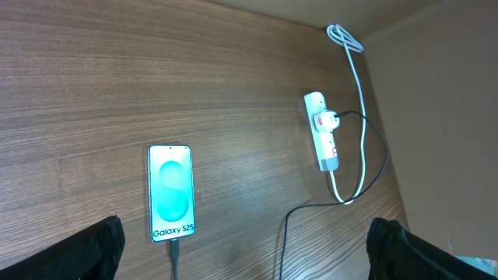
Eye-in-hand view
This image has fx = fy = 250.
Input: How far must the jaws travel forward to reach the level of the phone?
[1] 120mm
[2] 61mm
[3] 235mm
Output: 3
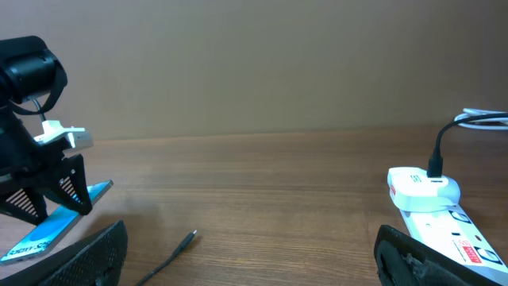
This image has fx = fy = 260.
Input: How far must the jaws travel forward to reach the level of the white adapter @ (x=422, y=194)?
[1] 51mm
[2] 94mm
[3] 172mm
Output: 3
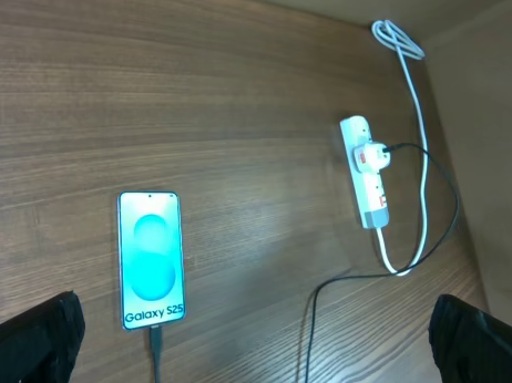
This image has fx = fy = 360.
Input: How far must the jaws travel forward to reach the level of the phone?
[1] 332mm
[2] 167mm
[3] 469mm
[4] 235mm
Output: 4
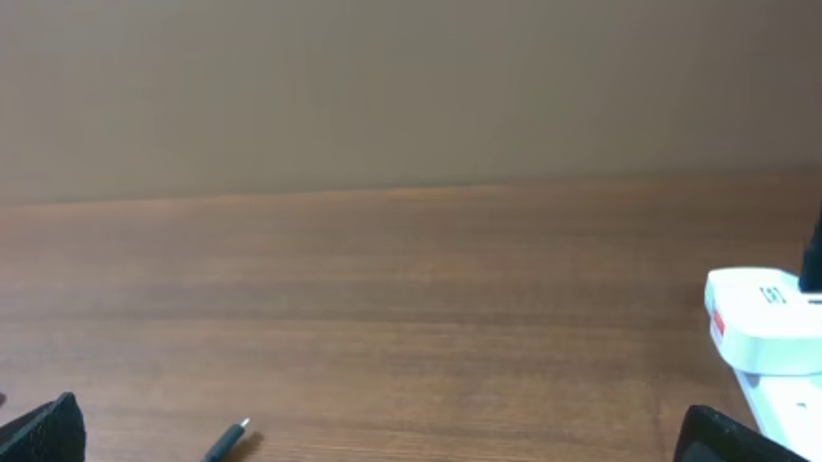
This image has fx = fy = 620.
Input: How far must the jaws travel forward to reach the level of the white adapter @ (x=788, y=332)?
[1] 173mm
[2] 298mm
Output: 1
